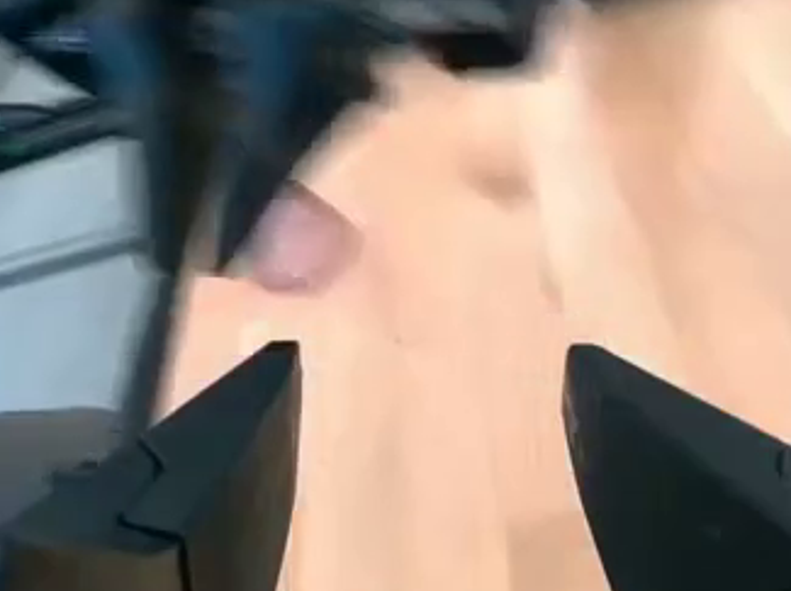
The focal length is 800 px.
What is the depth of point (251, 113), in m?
0.225
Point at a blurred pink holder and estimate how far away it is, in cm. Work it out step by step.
Location: (305, 246)
Opposite edges: (271, 293), (329, 206)
Size in pixels = sqrt((329 - 271)^2 + (293 - 206)^2) = 105 px
Actual size ≈ 6.6 cm
Distance from the camera = focal length * actual size / size in pixels = 800 * 6.6 / 105 = 50.3 cm
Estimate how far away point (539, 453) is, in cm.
35.9
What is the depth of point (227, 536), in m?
0.070
